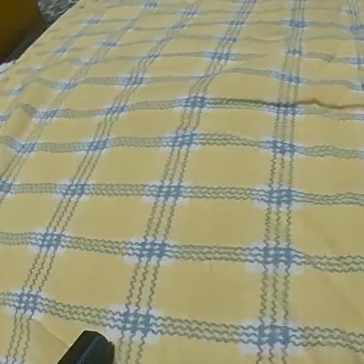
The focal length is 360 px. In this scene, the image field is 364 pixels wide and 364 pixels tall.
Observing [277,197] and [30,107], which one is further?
[30,107]

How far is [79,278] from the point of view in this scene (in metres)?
0.135

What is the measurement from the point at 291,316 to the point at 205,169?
0.249 ft

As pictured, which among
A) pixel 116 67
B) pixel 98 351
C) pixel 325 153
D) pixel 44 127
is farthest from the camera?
pixel 116 67

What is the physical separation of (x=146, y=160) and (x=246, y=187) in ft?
0.167

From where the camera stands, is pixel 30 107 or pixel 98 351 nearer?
pixel 98 351

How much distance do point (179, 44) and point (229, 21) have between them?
50mm

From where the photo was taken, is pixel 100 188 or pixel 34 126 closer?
pixel 100 188

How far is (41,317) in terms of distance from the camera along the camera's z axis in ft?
0.414

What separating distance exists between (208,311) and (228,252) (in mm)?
24

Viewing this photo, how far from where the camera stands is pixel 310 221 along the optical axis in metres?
0.131

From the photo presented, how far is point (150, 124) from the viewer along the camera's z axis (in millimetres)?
188

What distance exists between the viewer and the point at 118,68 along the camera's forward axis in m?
0.238

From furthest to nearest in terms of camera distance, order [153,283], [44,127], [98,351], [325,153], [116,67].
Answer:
[116,67], [44,127], [325,153], [153,283], [98,351]

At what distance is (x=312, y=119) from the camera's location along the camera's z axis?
170 millimetres

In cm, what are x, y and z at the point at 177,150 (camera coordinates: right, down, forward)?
(-0.2, -1.5, 17.1)

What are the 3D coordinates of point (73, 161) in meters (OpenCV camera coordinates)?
(-0.056, -0.011, 0.183)

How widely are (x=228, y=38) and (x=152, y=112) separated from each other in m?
0.093

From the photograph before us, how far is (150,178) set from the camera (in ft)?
0.535

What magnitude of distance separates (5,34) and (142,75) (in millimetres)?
202

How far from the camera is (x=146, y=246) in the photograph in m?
0.139

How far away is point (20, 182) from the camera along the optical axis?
0.181 metres

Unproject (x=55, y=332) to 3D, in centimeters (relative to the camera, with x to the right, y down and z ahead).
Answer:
(-4.9, 5.3, 12.1)
